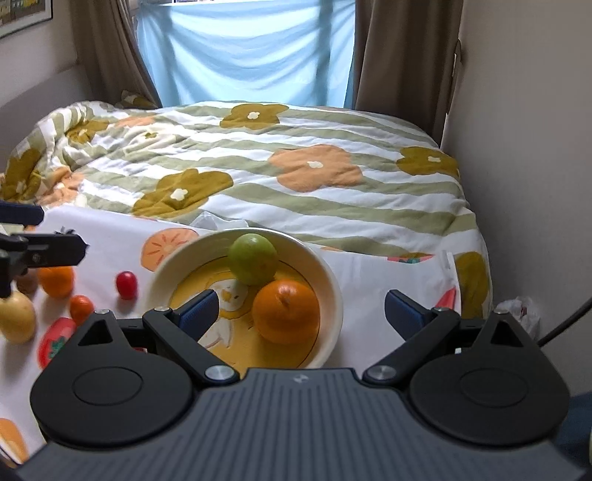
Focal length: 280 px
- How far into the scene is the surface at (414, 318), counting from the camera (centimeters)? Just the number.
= 10.1
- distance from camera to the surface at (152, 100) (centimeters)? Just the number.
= 145.6
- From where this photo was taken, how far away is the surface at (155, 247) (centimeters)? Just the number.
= 33.9
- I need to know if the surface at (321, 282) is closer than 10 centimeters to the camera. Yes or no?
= no
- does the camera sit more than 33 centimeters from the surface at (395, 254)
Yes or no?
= yes
